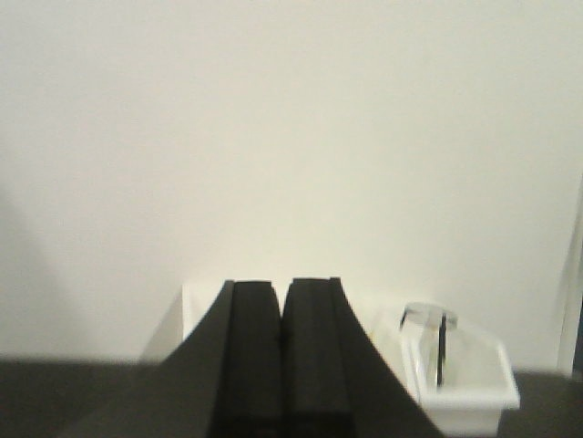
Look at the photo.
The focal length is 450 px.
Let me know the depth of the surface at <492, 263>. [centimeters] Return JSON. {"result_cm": 88.7}
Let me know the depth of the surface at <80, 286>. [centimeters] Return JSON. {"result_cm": 70.9}
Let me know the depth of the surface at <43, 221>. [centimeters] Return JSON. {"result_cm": 69.1}
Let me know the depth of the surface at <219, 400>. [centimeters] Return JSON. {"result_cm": 7.1}
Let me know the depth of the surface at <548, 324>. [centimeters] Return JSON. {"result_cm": 93.0}
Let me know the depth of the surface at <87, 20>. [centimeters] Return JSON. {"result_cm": 68.4}
